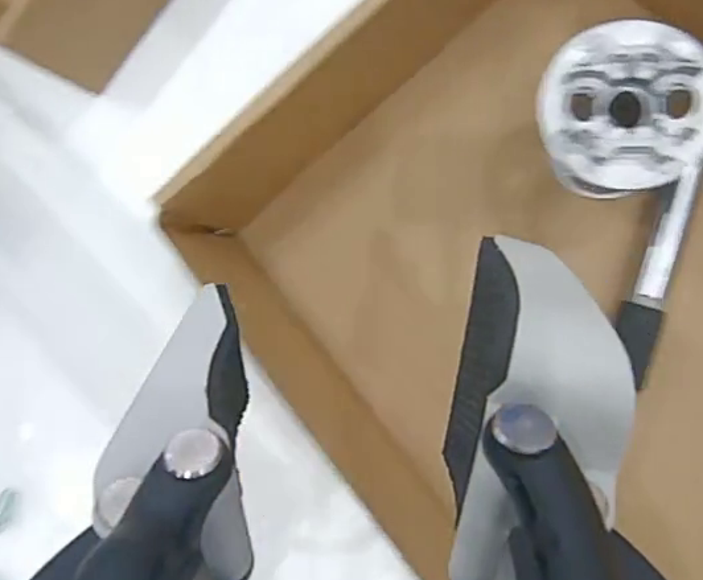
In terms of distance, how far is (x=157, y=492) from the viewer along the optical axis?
8.4 cm

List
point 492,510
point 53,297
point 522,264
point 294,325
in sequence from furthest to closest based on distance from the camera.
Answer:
1. point 53,297
2. point 294,325
3. point 522,264
4. point 492,510

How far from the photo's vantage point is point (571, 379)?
0.093 meters

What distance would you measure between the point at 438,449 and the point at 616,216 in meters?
0.124

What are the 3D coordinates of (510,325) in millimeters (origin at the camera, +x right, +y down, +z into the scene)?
(24, 7, 100)

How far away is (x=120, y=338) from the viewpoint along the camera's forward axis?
314 mm

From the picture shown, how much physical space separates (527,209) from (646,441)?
0.106m

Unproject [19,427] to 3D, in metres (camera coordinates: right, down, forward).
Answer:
(-0.168, 0.071, 0.326)

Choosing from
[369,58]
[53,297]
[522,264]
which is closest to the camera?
[522,264]

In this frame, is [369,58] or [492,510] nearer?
[492,510]

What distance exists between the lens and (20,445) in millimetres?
326

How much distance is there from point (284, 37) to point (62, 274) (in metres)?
0.160

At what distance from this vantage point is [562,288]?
10.2 cm

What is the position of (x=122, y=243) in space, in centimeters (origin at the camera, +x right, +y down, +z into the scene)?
(-11.4, -2.0, 31.4)

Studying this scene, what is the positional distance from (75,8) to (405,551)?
0.838 ft

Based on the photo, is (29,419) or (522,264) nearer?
(522,264)

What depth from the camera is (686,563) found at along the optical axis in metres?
0.253

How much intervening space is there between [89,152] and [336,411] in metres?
0.183

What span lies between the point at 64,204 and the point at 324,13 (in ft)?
0.524

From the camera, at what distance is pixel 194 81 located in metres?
0.308

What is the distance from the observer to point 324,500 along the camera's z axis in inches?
11.38

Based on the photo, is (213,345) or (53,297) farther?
(53,297)

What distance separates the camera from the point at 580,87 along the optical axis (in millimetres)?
212
